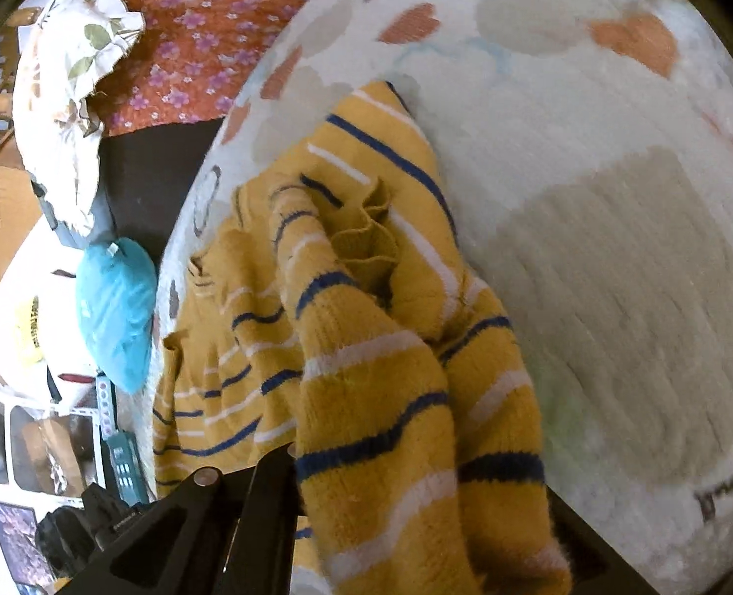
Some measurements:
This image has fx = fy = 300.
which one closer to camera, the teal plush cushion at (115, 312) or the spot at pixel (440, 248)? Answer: spot at pixel (440, 248)
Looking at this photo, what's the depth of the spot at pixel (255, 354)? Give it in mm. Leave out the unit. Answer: 140
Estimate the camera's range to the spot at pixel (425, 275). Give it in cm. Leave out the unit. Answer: 9.8
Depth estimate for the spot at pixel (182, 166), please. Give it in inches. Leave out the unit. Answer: 18.4
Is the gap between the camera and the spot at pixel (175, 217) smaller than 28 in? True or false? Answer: True.
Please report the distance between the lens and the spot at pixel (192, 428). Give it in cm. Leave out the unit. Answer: 22.5
